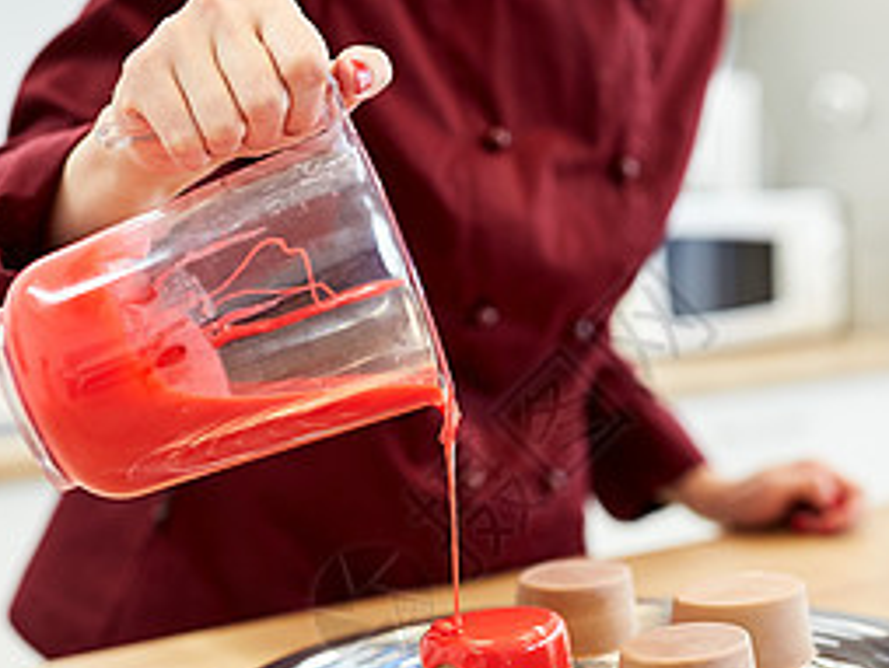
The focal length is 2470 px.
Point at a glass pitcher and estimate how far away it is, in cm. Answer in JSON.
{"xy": [222, 327], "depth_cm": 97.6}
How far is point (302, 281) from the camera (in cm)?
98.5
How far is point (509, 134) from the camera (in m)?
1.431
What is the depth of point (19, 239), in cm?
117.0
